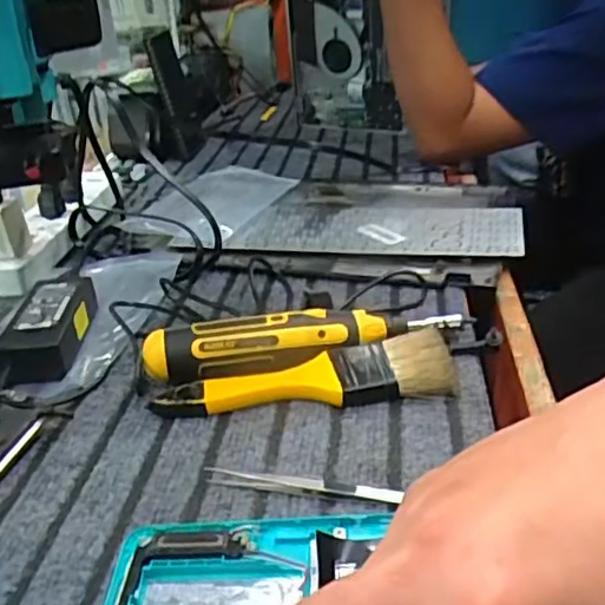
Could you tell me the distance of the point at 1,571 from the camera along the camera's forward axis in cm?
34.1

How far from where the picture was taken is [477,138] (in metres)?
0.815

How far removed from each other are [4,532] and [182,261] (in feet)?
1.024

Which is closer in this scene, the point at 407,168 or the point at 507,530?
the point at 507,530

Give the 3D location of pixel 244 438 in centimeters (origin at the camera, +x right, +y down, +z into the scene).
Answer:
(-3.5, 8.2, 41.9)

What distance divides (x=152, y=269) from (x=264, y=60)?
83.3 cm

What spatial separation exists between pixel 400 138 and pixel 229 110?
332mm

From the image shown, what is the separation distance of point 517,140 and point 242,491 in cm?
60.4

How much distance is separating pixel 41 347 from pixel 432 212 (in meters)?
0.389

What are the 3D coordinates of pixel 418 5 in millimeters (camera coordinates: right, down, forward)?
(134, -345, 803)

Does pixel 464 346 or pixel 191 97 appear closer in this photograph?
pixel 464 346

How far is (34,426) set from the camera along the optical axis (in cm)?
42.0

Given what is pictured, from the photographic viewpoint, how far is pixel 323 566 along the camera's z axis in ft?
1.060

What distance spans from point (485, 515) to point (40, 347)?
1.139 feet

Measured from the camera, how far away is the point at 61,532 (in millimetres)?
359

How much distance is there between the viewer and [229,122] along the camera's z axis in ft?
3.655

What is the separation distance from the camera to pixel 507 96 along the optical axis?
779 millimetres

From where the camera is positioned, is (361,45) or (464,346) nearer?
(464,346)

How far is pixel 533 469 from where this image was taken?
9.15 inches

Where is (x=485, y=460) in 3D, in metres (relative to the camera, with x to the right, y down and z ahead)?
(0.064, 0.055, 0.245)

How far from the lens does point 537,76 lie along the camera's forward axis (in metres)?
0.778

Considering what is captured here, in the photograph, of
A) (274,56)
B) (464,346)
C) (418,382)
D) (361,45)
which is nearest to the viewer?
(418,382)

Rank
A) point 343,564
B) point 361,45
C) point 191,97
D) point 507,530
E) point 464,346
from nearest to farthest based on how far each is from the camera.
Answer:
point 507,530, point 343,564, point 464,346, point 361,45, point 191,97
